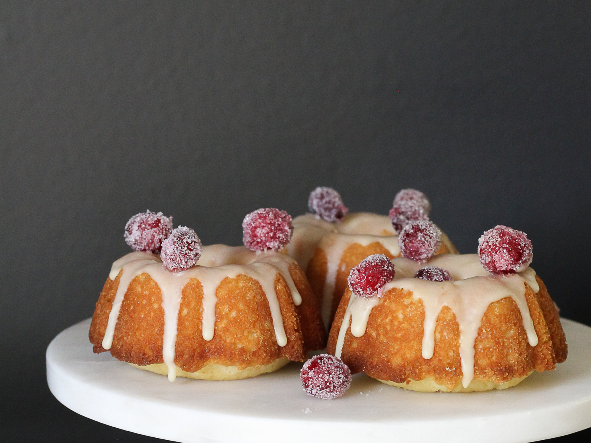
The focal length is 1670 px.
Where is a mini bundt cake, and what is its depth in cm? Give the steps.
Location: (450, 318)
Edge pixels: (332, 326), (556, 312)
Apparent size = sqrt((556 - 332)**2 + (326 - 312)**2) = 224 px
Actual size ~ 10.0 cm
Depth = focal length * actual size / apparent size = 1670 * 10.0 / 224 = 74.6 cm
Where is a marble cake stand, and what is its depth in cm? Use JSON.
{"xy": [340, 434], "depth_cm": 69.3}
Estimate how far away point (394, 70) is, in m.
1.034
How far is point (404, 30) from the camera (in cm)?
102.9
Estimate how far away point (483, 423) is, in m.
0.701
